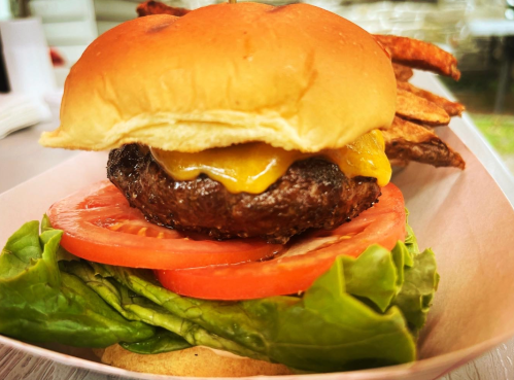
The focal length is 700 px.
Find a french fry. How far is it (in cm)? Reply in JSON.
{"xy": [419, 55], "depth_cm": 34.9}
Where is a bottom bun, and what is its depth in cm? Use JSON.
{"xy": [189, 363], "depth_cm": 24.7}
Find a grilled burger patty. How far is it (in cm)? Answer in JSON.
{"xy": [241, 210], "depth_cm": 23.6}
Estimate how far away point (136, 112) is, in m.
0.23
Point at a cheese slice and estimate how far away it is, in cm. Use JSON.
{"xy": [273, 163], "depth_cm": 23.5}
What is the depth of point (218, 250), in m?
0.24
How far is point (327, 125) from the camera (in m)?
0.22
